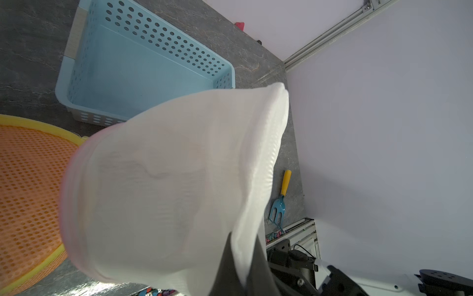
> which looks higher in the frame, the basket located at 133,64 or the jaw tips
the basket located at 133,64
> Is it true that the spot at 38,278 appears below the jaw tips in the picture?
yes
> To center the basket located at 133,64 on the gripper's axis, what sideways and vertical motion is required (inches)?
left 8.7 in, up 2.9 in
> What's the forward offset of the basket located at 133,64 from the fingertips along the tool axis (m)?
0.326 m
